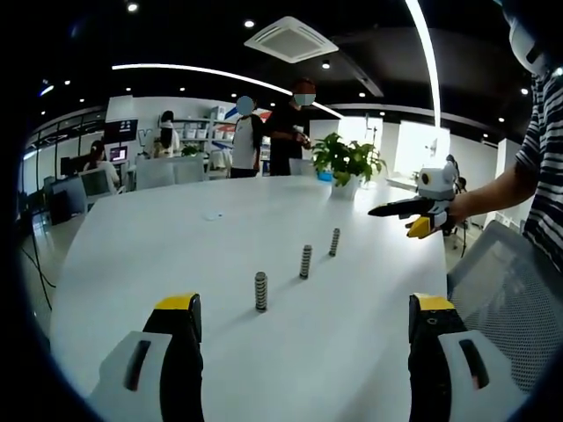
Which is further into the scene, pixel (373, 86) or pixel (196, 249)? -> Probably pixel (373, 86).
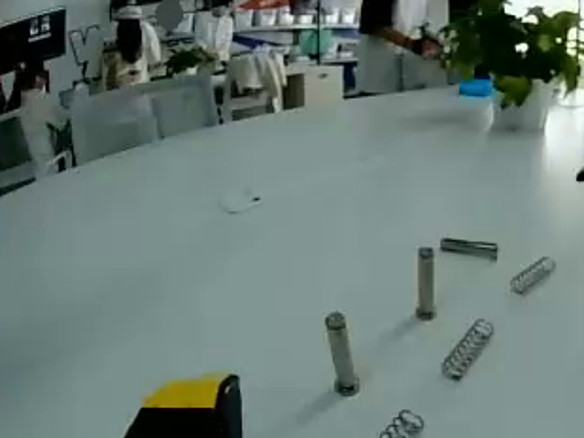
Which is further into the scene, pixel (515, 165) or pixel (267, 104)? -> Probably pixel (267, 104).
